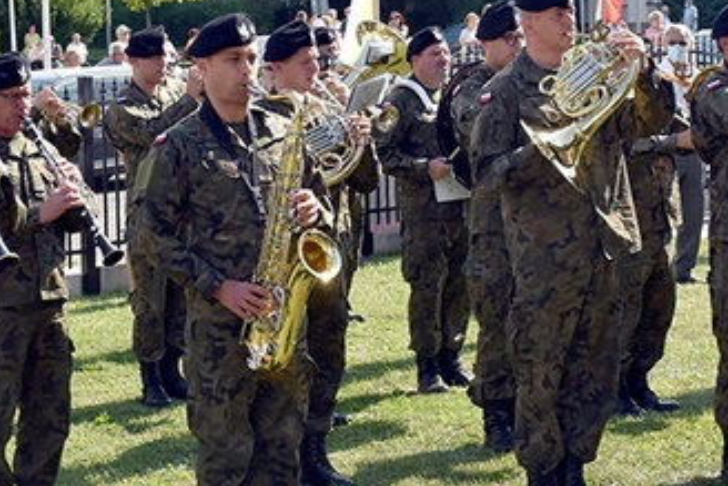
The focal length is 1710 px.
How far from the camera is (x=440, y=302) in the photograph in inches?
426

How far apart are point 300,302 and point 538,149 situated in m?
1.42

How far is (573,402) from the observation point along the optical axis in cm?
800

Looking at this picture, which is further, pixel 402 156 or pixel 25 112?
pixel 402 156

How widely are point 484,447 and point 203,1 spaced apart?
52.5m

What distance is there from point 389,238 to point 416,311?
6.15 m

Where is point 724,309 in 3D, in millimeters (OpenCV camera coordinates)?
(1806, 330, 8697)

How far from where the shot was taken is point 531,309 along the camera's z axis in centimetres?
777

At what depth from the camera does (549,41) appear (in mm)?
7866

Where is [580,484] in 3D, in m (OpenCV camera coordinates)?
(1.01, 1.13, 8.17)

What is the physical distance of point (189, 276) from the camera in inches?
266

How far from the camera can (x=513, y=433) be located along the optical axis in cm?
875

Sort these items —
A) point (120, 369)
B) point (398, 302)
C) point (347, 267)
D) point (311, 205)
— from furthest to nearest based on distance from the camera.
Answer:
point (398, 302) > point (120, 369) > point (347, 267) > point (311, 205)

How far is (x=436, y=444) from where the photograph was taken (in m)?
9.72

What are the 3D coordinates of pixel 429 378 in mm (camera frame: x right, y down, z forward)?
(417, 864, 11051)

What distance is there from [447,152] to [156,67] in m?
2.18

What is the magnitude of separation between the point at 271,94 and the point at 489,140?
104 cm

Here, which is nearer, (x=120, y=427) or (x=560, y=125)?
(x=560, y=125)

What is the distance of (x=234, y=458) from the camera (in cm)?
694

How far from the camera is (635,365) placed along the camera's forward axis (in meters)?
10.4

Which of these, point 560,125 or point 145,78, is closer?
point 560,125

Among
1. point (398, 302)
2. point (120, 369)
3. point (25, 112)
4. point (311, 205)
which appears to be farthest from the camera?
point (398, 302)

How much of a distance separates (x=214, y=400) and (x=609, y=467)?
9.52 feet
